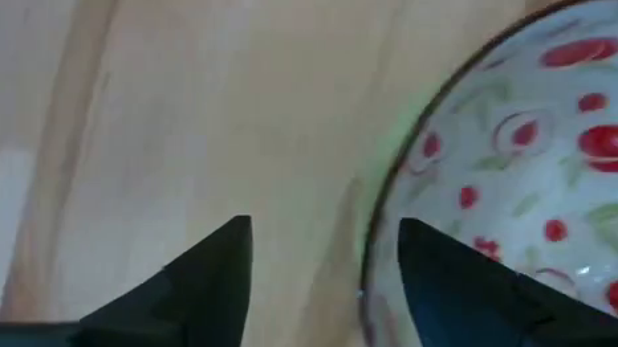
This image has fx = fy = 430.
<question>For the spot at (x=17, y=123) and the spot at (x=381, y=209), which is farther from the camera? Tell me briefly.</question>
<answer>The spot at (x=381, y=209) is further.</answer>
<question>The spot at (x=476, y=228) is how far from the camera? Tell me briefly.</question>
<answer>The spot at (x=476, y=228) sits about 155 mm away.</answer>
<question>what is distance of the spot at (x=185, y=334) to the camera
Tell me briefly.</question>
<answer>I'd estimate 55 mm.</answer>
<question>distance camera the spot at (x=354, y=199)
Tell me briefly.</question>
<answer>It's roughly 149 mm from the lens.</answer>
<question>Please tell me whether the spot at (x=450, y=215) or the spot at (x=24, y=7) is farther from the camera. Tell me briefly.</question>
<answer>The spot at (x=450, y=215) is deeper.</answer>
